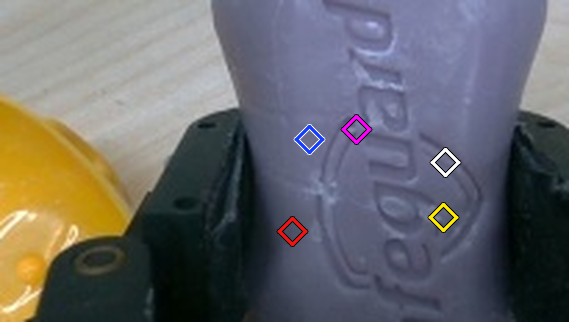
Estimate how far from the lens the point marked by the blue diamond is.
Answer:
about 3.3 inches
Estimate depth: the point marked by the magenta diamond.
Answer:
about 3.2 inches
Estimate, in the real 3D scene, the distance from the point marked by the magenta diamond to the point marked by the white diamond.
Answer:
about 0.5 inches
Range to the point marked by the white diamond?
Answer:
about 3.2 inches
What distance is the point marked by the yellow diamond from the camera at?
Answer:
about 3.2 inches
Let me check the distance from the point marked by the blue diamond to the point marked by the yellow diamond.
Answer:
about 0.8 inches
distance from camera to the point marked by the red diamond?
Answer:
about 3.4 inches
